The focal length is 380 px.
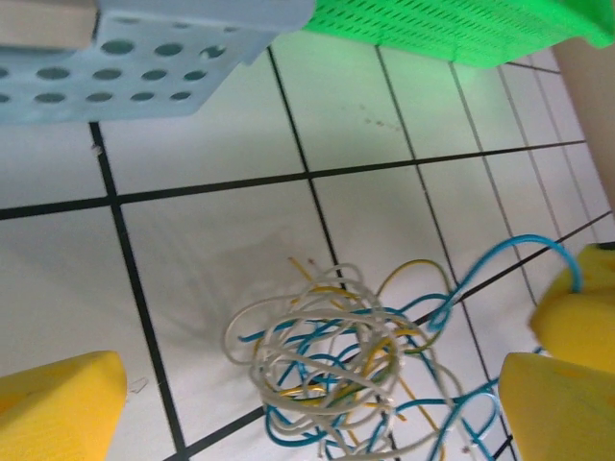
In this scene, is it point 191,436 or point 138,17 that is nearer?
point 138,17

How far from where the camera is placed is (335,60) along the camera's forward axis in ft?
0.806

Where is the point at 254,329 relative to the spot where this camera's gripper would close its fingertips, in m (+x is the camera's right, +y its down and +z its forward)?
(-0.024, 0.009, 0.075)

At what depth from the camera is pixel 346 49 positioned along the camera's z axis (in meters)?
0.254

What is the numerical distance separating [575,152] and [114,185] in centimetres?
53.6

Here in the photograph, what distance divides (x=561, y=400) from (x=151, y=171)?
0.154 m

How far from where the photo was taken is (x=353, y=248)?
0.215 meters

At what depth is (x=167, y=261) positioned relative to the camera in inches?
6.06

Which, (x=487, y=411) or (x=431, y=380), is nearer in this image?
(x=431, y=380)

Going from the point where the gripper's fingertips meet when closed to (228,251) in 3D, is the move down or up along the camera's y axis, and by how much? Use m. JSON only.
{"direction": "up", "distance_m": 0.026}

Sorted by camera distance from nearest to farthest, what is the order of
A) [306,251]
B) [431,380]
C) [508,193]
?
[306,251] < [431,380] < [508,193]

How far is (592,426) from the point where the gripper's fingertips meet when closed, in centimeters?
5.6

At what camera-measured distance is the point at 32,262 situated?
128 millimetres

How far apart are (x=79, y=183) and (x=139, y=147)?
0.029 m

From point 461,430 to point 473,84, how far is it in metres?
0.294

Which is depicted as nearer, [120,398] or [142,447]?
[120,398]

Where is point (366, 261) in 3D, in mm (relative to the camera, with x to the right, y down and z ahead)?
(35, 17, 218)

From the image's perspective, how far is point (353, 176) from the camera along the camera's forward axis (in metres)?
0.229

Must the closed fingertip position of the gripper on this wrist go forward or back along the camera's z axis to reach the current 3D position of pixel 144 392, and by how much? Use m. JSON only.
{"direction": "forward", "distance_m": 0.044}

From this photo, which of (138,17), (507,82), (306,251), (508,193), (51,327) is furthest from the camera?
(507,82)

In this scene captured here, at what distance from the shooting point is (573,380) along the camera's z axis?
75mm

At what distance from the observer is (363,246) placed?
22.0 centimetres

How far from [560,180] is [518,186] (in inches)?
4.38

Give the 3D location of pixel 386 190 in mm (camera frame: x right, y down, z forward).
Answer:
(52, -27, 244)

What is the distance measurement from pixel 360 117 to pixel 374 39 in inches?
2.34

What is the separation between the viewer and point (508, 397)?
0.091 meters

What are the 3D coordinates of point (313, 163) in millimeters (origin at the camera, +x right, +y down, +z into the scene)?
(4, -39, 213)
